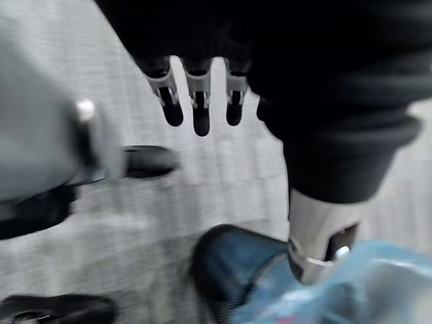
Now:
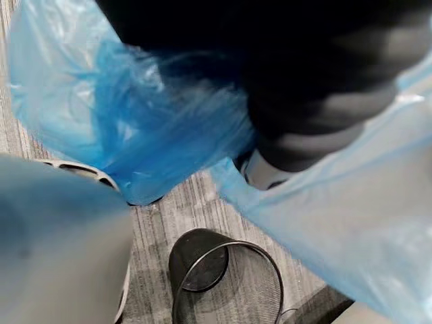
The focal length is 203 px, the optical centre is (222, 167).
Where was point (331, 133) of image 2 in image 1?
on the gripper
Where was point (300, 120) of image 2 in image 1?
on the gripper
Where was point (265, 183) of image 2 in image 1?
moved
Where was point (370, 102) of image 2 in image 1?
moved
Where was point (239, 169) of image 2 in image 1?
on the gripper
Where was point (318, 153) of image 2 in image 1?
on the gripper
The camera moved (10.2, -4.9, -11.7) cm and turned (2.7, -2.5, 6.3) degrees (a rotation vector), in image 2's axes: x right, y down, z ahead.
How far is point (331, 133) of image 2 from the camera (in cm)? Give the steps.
Same point in image 1: it moves with the camera, so can't triangulate
Depth by eye ≈ 5.7 cm
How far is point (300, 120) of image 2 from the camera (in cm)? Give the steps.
Same point in image 1: it moves with the camera, so can't triangulate
Depth by eye ≈ 5.5 cm
